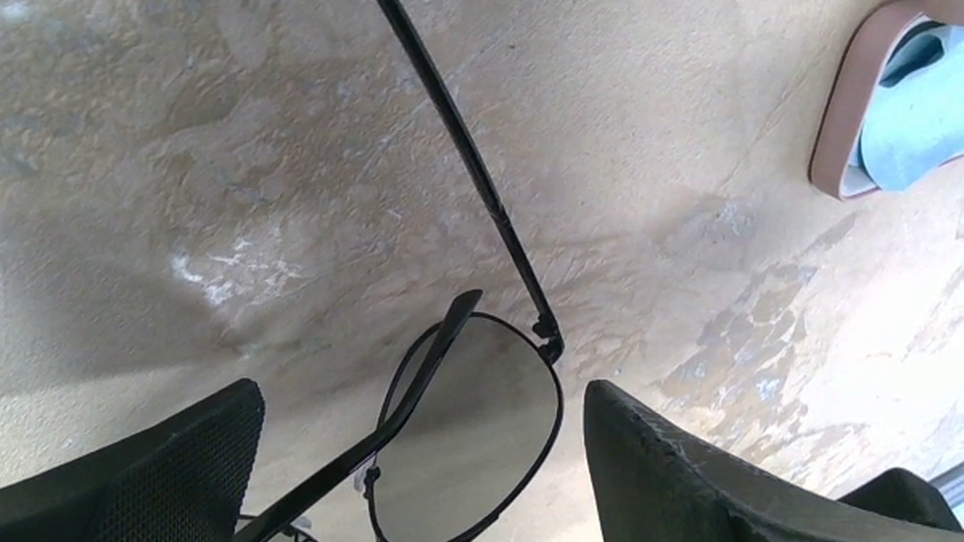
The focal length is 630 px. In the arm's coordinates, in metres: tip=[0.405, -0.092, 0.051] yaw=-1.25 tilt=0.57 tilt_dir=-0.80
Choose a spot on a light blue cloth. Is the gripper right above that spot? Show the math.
Light blue cloth: pixel (911, 132)
Going straight down, the gripper lands at: (367, 325)
Offset right in the picture ≈ 0.223 m
Offset up in the picture ≈ 0.022 m
Picture right, in the arm's axes = (cos(yaw), sin(yaw)) = (cos(-1.25), sin(-1.25)) = (0.315, -0.949)
Picture up, in the arm's axes = (-sin(yaw), cos(yaw)) = (0.949, 0.315)
Move = offset right × picture right + offset up × picture up = 0.223 × (0.315, -0.949) + 0.022 × (0.949, 0.315) = (0.091, -0.205) m
New position = tip + move = (0.405, -0.092) + (0.091, -0.205) = (0.496, -0.297) m
Distance to move = √(0.091² + (-0.205)²) = 0.224 m
Lined up (within 0.02 m)? 0.224 ≥ 0.02, so no
